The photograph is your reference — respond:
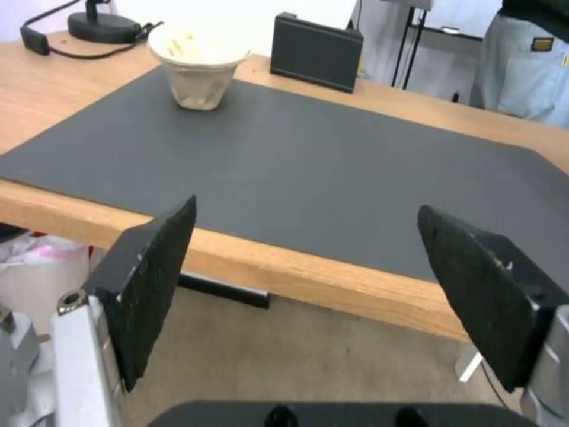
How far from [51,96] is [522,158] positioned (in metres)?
0.753

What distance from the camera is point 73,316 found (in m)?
0.072

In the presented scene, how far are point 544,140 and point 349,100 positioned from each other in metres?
0.461

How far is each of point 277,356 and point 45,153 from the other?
101.7 centimetres

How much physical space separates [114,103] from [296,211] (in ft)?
0.927

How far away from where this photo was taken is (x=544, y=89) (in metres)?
0.957

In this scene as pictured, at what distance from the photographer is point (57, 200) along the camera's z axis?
0.246 metres

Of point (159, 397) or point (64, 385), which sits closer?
point (64, 385)

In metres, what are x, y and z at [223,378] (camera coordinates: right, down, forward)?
(-0.227, 0.447, 1.071)

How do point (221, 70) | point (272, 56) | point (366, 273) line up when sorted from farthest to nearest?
point (272, 56), point (221, 70), point (366, 273)

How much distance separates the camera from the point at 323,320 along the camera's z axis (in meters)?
1.327

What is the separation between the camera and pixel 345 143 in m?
0.440

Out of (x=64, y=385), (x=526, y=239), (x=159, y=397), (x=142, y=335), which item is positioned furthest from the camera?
(x=159, y=397)

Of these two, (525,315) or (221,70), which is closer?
(525,315)

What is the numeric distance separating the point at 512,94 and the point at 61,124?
1.277m

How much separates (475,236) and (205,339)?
1191 millimetres

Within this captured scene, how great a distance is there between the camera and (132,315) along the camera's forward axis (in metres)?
0.083

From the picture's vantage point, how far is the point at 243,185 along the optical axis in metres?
0.313

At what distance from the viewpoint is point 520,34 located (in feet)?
3.162

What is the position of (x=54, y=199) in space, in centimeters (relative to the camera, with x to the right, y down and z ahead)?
(-19.8, -1.2, 24.7)

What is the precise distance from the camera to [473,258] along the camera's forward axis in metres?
0.094

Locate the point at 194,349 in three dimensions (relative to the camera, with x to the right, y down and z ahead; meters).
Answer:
(-0.353, 0.385, 1.128)

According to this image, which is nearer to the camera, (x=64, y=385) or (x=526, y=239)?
(x=64, y=385)
